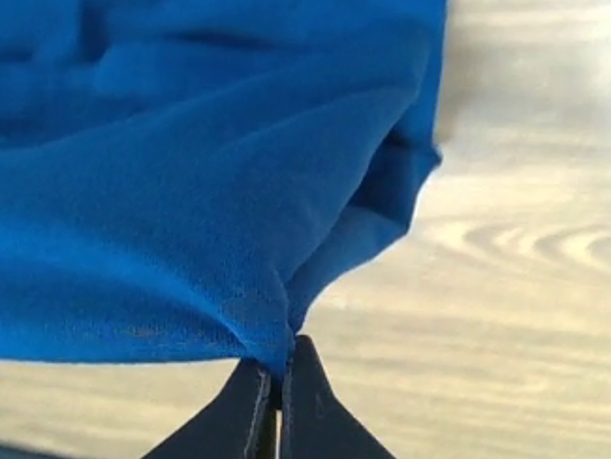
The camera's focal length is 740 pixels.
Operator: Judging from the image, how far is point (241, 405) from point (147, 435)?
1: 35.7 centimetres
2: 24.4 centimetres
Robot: 1
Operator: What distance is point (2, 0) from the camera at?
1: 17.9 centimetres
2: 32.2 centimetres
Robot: 2
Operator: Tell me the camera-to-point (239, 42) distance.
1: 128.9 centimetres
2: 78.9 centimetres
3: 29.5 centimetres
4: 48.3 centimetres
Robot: 3
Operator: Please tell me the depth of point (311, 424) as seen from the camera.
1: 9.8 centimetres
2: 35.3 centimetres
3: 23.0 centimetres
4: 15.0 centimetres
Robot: 1
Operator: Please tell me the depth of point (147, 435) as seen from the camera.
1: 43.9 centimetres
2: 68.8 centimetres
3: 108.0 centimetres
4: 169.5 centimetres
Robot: 1
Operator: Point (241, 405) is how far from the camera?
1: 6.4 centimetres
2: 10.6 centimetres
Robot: 2
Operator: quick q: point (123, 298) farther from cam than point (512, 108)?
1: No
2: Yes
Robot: 1
